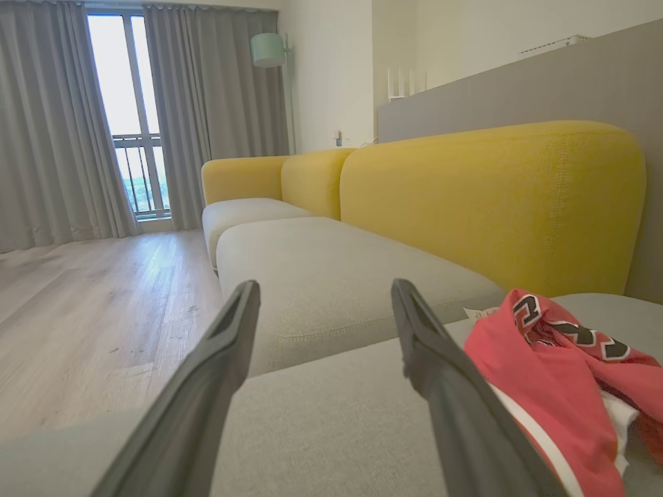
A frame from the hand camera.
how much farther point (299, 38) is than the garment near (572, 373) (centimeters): 258.1
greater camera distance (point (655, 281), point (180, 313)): point (180, 313)
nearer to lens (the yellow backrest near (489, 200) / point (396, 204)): yellow backrest near (489, 200)
